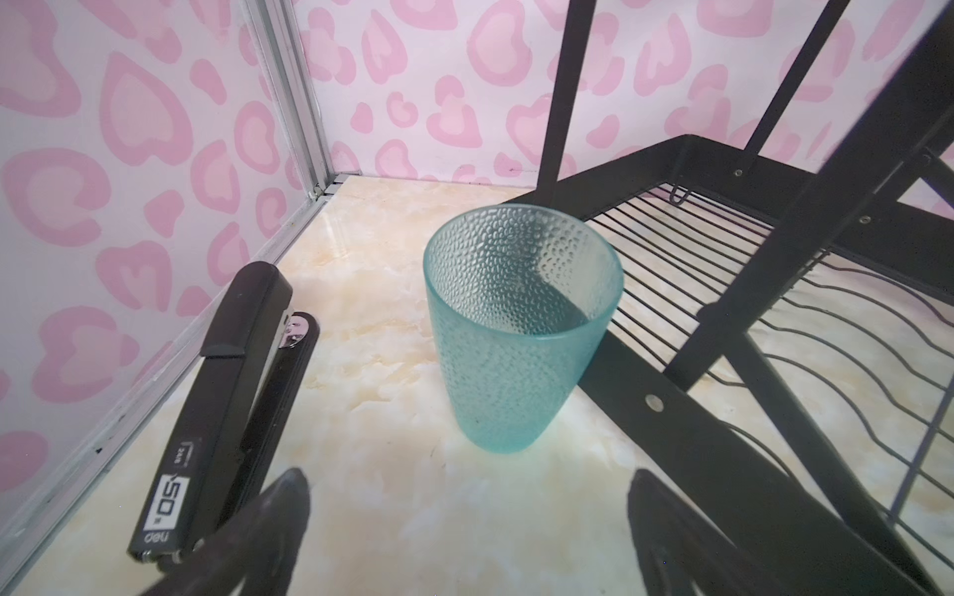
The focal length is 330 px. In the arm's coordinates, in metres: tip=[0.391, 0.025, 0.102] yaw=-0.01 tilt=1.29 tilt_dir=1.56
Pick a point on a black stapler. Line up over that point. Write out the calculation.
Black stapler: pixel (227, 408)
Where the gripper would land: (458, 570)
Error right in the image ≈ -0.116 m
Error up in the image ≈ 0.055 m
Image right, in the arm's axes = (cos(yaw), sin(yaw)) = (cos(-0.01), sin(-0.01)) = (1.000, -0.010)
Image up, in the arm's axes = (-sin(yaw), cos(yaw)) = (0.010, 1.000)
Move = error right * image right + error up * image up = -0.116 * (1.000, -0.010) + 0.055 * (0.010, 1.000) = (-0.115, 0.056) m
New position = tip + move = (0.391, 0.025) + (-0.115, 0.056) = (0.276, 0.081) m
Distance to move = sqrt((-0.115)^2 + 0.056^2) = 0.128 m
Lined up already (within 0.02 m)? 0.128 >= 0.02, so no
